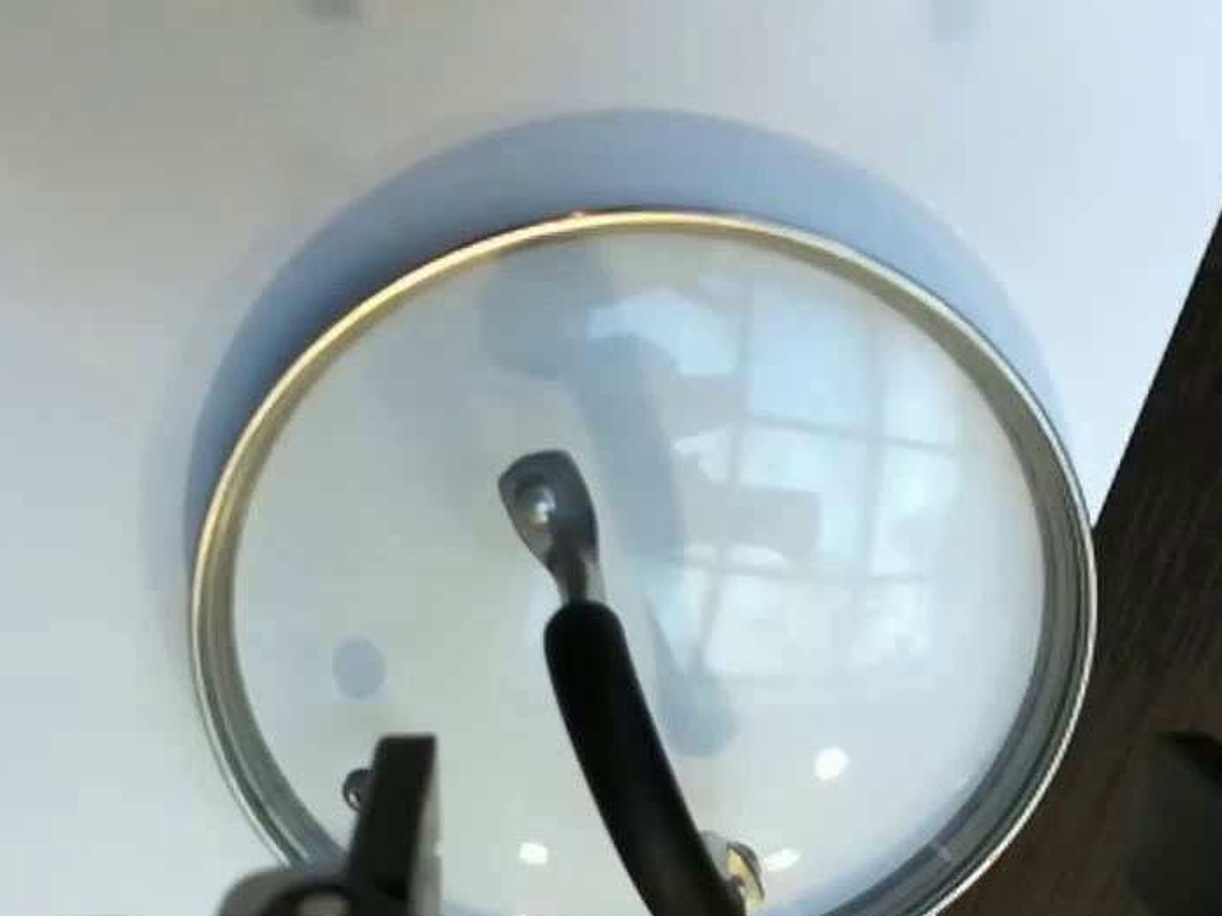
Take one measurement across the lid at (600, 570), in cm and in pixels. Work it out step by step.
Actual size ~ 15.9 cm
Edges: (262, 407), (1042, 783)
Size in the image = sqrt((1042 - 262)**2 + (783 - 407)**2) = 866 px
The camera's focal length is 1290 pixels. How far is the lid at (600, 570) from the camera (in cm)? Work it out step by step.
Depth = focal length * actual size / size in the image = 1290 * 15.9 / 866 = 23.7 cm
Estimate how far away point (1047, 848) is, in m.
1.005
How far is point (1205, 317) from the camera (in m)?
0.853
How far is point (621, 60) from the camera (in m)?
0.196
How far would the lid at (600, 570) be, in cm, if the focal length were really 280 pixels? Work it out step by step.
Depth = focal length * actual size / size in the image = 280 * 15.9 / 866 = 5.1 cm
